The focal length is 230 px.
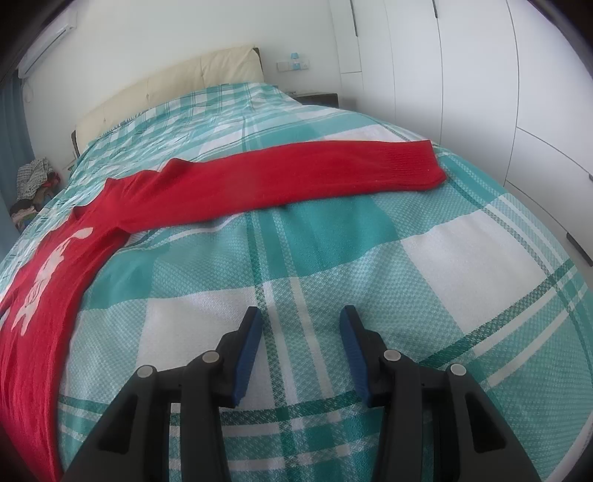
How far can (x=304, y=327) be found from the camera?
0.328ft

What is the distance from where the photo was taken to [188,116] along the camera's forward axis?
1008mm

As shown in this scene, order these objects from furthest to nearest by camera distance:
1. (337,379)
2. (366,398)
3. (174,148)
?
1. (174,148)
2. (337,379)
3. (366,398)

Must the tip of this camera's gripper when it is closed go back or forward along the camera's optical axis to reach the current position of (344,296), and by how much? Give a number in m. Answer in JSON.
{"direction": "back", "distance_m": 0.021}

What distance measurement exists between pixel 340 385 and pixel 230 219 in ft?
0.470

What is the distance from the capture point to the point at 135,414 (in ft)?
0.135

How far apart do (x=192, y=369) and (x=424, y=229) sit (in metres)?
0.140

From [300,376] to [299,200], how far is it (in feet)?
0.407

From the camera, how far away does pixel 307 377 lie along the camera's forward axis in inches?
3.28

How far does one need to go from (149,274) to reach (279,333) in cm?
10.9

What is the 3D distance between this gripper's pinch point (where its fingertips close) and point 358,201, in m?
0.089

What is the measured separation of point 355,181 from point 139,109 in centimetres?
174.2

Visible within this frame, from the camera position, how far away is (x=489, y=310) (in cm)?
8.0

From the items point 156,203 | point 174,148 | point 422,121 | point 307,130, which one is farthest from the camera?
point 422,121

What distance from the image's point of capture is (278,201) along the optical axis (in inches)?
6.74

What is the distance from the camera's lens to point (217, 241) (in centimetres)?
15.6

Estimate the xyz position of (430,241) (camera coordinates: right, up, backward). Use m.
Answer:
(0.077, 0.008, -0.119)

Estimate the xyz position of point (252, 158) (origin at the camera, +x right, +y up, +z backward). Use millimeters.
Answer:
(-51, 104, -229)

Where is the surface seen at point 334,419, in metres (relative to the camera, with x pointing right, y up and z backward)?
(0.013, -0.062, -0.070)

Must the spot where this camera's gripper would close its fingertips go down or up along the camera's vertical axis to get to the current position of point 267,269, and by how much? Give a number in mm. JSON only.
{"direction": "up", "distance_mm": 28}

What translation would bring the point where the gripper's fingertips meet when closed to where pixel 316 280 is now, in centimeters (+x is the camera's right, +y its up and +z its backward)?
(0.8, 2.3, 1.2)

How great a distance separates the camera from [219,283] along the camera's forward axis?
0.125m

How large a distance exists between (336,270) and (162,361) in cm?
10.3

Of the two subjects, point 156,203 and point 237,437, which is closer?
point 237,437

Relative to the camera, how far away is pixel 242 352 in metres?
0.077

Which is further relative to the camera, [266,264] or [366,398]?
[266,264]
